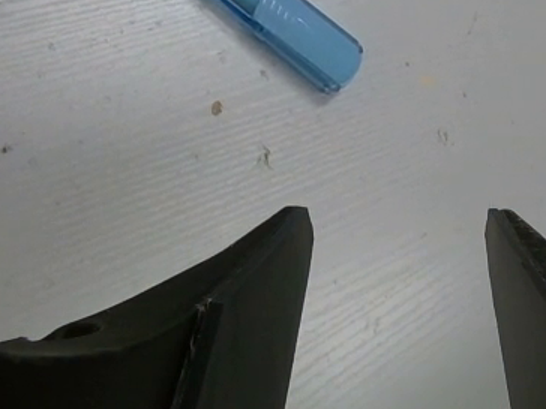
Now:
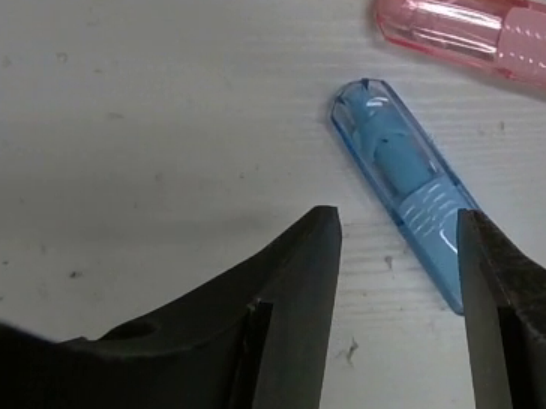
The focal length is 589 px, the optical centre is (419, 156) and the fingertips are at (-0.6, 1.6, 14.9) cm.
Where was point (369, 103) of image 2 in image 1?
out of view
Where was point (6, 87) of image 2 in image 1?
out of view
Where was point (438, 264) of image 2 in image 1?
[302, 53]
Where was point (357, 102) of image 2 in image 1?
out of view
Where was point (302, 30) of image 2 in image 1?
out of view
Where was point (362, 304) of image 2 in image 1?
[260, 118]
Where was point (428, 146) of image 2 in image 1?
out of view
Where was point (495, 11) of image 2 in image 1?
out of view
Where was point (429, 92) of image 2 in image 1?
out of view
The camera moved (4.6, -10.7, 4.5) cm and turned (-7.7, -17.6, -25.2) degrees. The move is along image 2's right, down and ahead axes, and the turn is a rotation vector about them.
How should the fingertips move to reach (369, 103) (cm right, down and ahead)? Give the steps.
Same point in image 1: out of view, so can't triangulate
Depth by eye ≈ 17.1 cm
Right of the camera = (x − centre x) × depth ÷ focal length = (369 − 419) × 17.1 ÷ 589 = -1.5 cm
Down from the camera = (y − centre y) × depth ÷ focal length = (103 − 156) × 17.1 ÷ 589 = -1.5 cm
Offset = (right, down, depth) − fingertips = (-1.5, -1.5, 17.1) − (-0.6, 1.6, 14.9) = (-0.9, -3.1, 2.2) cm
Between the fingers? no
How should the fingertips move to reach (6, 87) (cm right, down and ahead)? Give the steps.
Same point in image 1: out of view, so can't triangulate
Depth by eye ≈ 15.5 cm
Right of the camera ≈ -11.0 cm
Down from the camera ≈ -1.9 cm
Offset = (right, down, depth) − fingertips = (-11.0, -1.9, 15.5) − (-0.6, 1.6, 14.9) = (-10.4, -3.5, 0.6) cm
Between the fingers? no
